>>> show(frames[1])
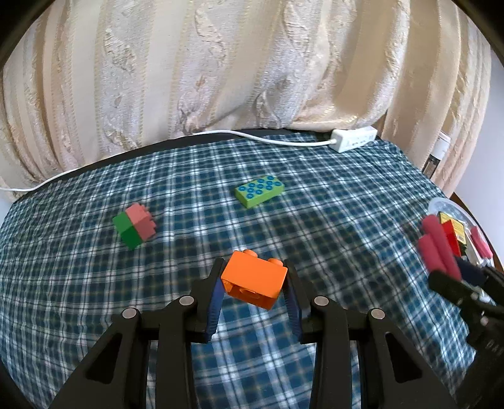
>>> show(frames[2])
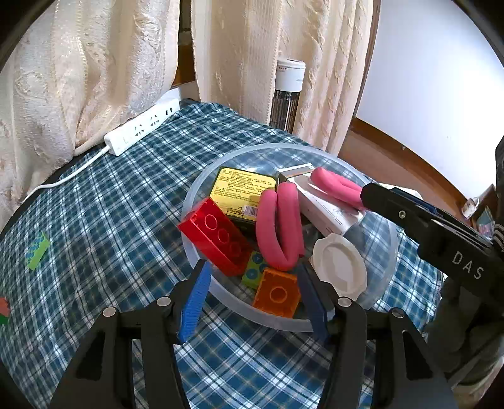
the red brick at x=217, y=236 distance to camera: 15 centimetres.
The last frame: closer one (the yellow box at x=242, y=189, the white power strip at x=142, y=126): The yellow box.
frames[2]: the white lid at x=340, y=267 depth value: 15 centimetres.
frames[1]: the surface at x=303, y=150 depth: 36 centimetres.
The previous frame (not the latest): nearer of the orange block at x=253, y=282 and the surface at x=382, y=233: The orange block at x=253, y=282.
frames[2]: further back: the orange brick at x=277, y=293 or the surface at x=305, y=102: The surface at x=305, y=102.
